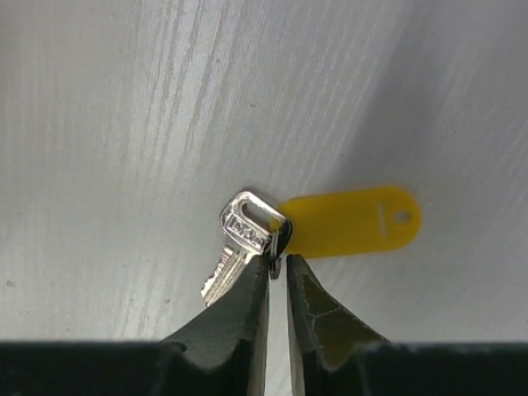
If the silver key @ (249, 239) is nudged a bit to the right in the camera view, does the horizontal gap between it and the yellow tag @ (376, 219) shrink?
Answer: yes
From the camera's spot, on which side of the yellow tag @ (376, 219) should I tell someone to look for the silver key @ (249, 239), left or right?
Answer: left
